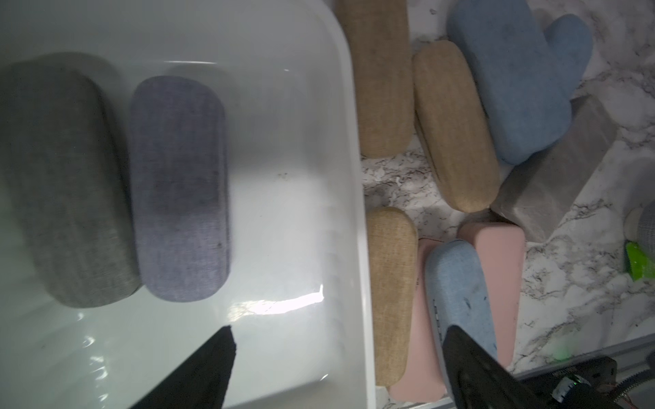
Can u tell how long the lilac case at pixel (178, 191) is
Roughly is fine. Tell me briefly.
A ruler laid along the lilac case at pixel (178, 191) would read about 154 millimetres.
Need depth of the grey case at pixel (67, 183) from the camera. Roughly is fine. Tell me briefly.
Along the camera's viewing axis, the grey case at pixel (67, 183) is 148 millimetres out.
